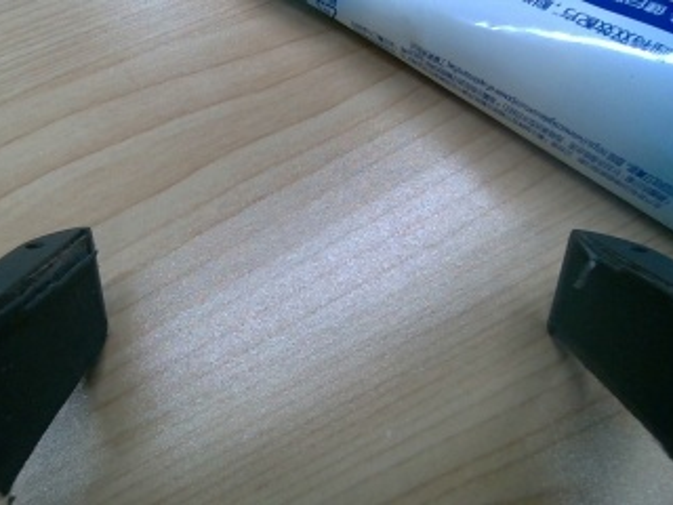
The point at (55, 293) and the point at (415, 398): how much farther off is the second one?
2.9 cm
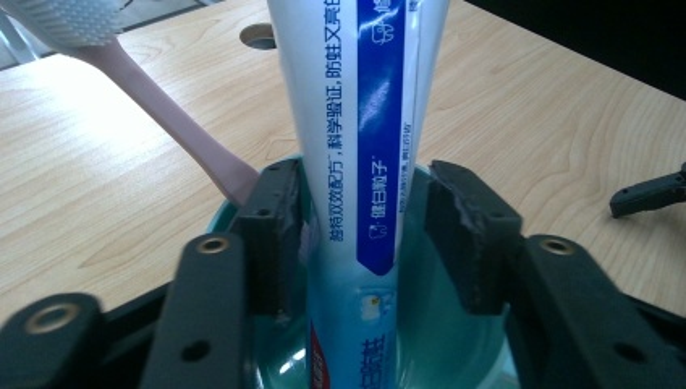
The point at (160, 193) and the point at (635, 115): how much farther off is the second one?
10.0 cm
